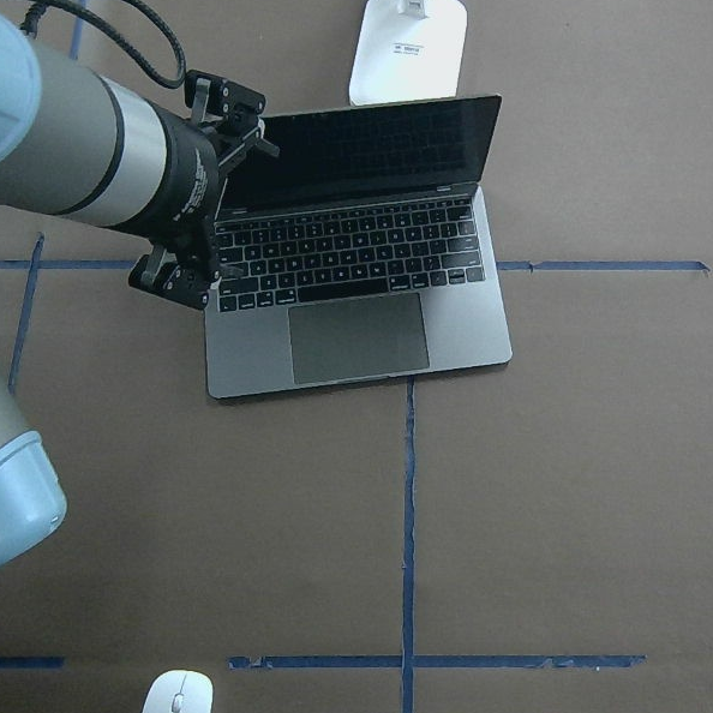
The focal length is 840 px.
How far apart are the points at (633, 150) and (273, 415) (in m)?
0.497
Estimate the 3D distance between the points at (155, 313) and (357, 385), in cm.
22.8
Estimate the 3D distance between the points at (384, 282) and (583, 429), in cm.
25.5
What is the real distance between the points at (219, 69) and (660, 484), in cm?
68.3
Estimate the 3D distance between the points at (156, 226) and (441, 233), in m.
0.455
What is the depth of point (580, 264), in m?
0.899
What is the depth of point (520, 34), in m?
1.011
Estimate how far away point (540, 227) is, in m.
0.916
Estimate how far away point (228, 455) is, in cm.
82.4
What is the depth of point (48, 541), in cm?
79.0
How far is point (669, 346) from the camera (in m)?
0.866
